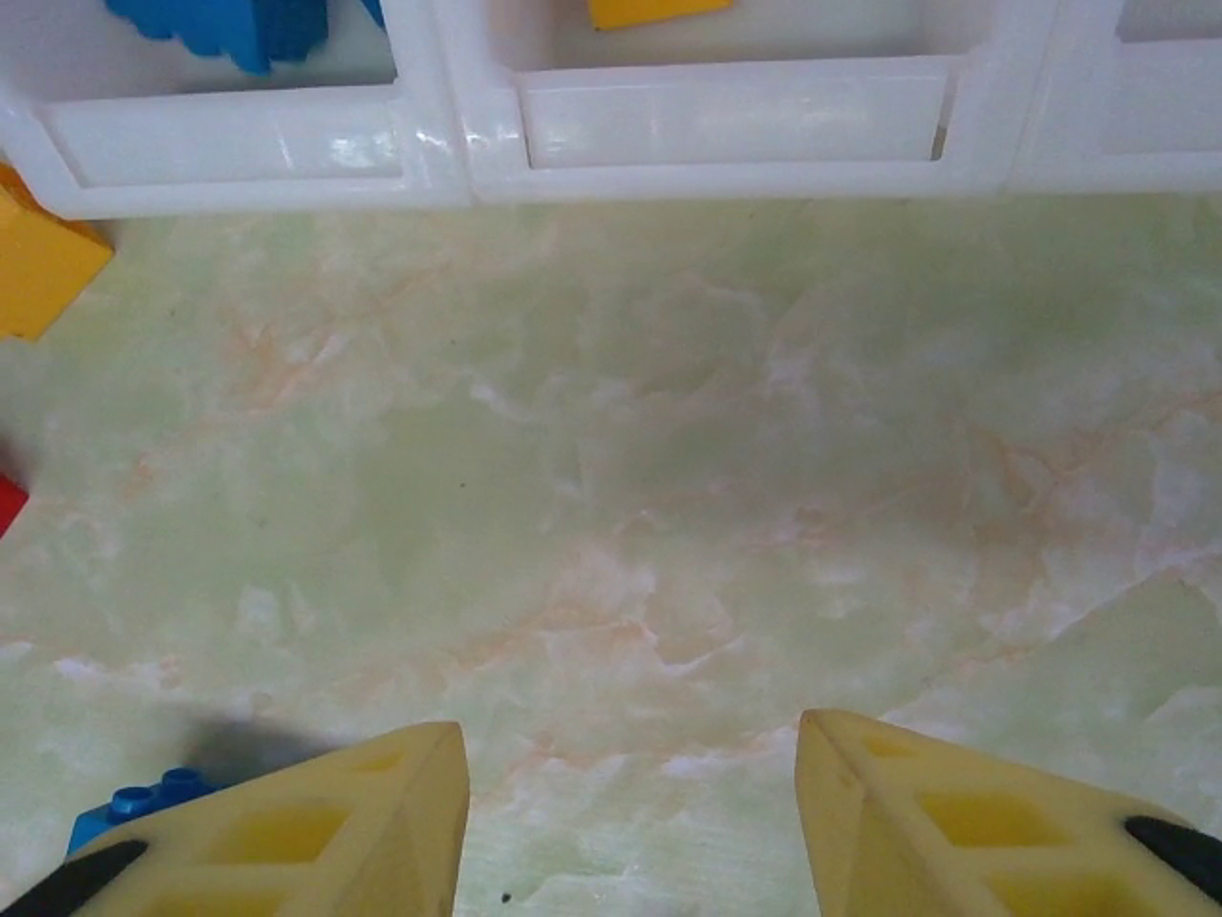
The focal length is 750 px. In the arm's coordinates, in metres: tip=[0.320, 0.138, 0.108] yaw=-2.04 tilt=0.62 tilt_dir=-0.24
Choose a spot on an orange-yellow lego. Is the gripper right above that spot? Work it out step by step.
Orange-yellow lego: pixel (52, 256)
Spot straight below the gripper: (692, 665)
Gap right in the picture ≈ -0.177 m
Gap up in the picture ≈ 0.118 m
Picture right, in the arm's axes = (cos(yaw), sin(yaw)) = (cos(-2.04), sin(-2.04)) = (-0.452, -0.892)
Picture up, in the arm's axes = (-sin(yaw), cos(yaw)) = (0.892, -0.452)
Move = gap right × picture right + gap up × picture up = -0.177 × (-0.452, -0.892) + 0.118 × (0.892, -0.452) = (0.185, 0.105) m
Target = tip + move = (0.320, 0.138) + (0.185, 0.105) = (0.505, 0.243) m
Distance to move = √(0.185² + 0.105²) = 0.213 m
Lined up (within 0.02 m)? 0.213 ≥ 0.02, so no
